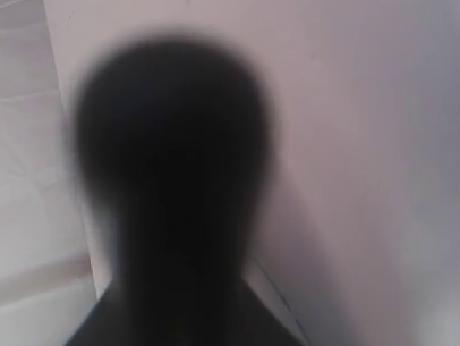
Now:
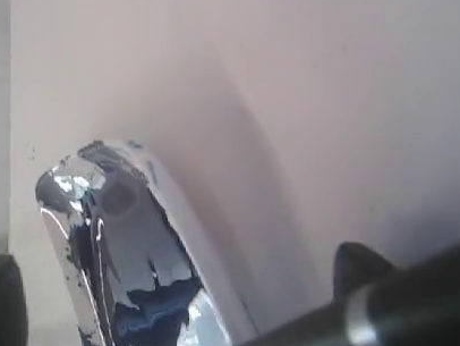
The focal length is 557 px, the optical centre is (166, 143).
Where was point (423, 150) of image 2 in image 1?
[394, 141]
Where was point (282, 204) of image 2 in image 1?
[295, 199]
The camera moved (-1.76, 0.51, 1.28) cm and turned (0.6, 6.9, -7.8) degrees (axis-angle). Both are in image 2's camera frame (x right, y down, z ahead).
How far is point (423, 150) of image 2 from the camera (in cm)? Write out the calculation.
In image 1: (394, 141)
Lens distortion: small
Without the rotation = (394, 141) rotated by (-0.6, -6.9, 7.8) degrees = (317, 172)
Disparity in x = 317 - 423 = -106 px
Pixels from centre = 317 - 166 = 151 px
Depth = (focal length · move right - pixels from centre · move ahead) / disparity = (557 · (-1.76) - 151 · 1.28) / (-106) = (-980.32 - 193.28) / (-106) = -1173.6 / (-106) = 11.1 cm
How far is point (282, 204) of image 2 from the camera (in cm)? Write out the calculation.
In image 1: (295, 199)
Lens distortion: small
Without the rotation = (295, 199) rotated by (-0.6, -6.9, 7.8) degrees = (217, 216)
Disparity in x = 217 - 282 = -65 px
Pixels from centre = 217 - 166 = 51 px
Depth = (focal length · move right - pixels from centre · move ahead) / disparity = (557 · (-1.76) - 51 · 1.28) / (-65) = (-980.32 - 65.28) / (-65) = -1045.6 / (-65) = 16.1 cm
